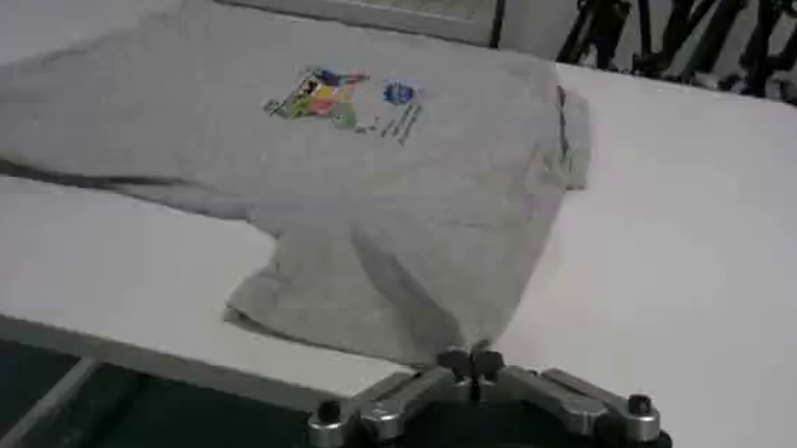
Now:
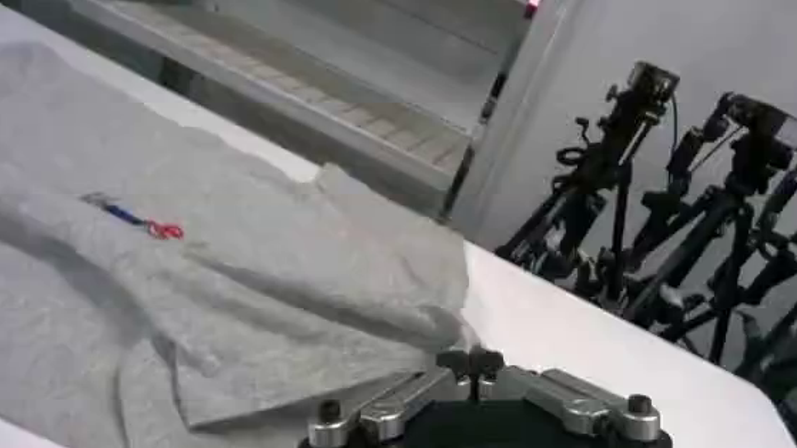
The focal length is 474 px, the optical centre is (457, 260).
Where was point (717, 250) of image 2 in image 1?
[743, 25]
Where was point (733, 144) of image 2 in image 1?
out of view
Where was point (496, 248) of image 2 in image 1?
hidden
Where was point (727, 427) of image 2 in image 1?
[765, 128]
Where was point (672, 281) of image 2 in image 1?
[705, 68]
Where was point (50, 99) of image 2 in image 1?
[205, 35]
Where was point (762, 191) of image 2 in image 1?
out of view
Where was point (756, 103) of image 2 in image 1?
out of view
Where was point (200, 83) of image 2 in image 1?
hidden
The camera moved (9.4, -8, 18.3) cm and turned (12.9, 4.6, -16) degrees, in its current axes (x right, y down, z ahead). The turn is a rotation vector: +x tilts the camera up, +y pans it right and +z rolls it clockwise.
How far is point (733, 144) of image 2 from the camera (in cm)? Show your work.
Same point in image 1: out of view, so can't triangulate
Depth ≈ 96.9 cm
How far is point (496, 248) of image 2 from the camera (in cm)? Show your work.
Same point in image 1: hidden, so can't triangulate
Depth ≈ 138.2 cm
